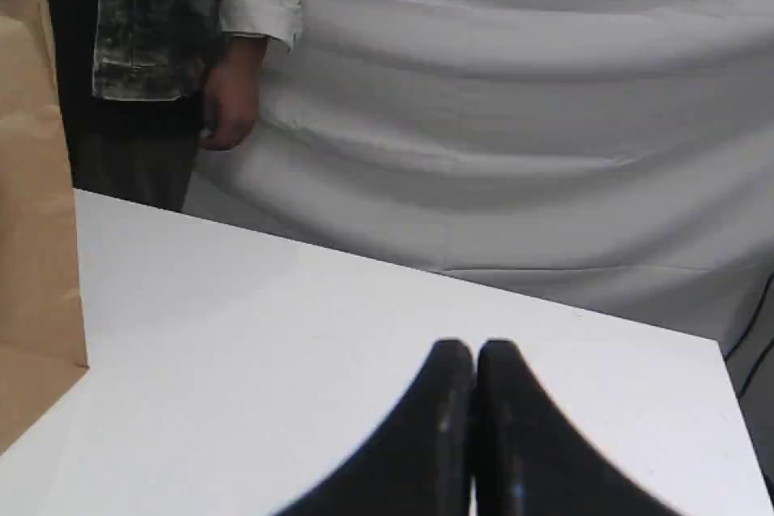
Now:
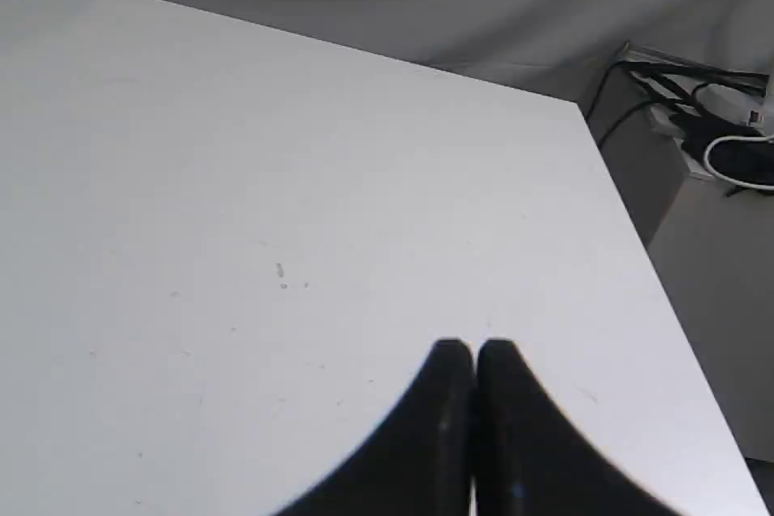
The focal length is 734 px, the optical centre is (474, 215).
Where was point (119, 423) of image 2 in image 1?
out of view
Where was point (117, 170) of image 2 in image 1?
[304, 420]
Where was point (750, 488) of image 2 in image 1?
out of view
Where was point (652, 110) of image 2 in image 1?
out of view
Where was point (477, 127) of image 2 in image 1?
[611, 371]
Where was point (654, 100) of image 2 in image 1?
out of view
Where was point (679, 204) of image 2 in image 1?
out of view
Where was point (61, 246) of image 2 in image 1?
[257, 493]
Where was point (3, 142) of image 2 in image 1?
[226, 396]
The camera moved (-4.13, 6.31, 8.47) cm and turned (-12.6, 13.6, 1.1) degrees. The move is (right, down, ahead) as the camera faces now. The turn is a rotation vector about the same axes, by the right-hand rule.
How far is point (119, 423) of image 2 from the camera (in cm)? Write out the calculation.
Same point in image 1: out of view, so can't triangulate
Estimated depth ≈ 30.7 cm
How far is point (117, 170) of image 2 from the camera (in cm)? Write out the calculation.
Same point in image 1: (304, 420)
Lens distortion: small
With the camera's turn undone = (304, 420) rotated by (12.6, -13.6, -1.1) degrees = (119, 268)
Parallax in y = 268 - 170 = 98 px
Pixels from centre = 268 - 215 = 53 px
Depth = (focal length · move down - pixels from centre · move ahead) / parallax = (734 · 6.31 - 53 · 8.47) / 98 = (4631.54 - 448.91) / 98 = 4182.63 / 98 = 42.7 cm
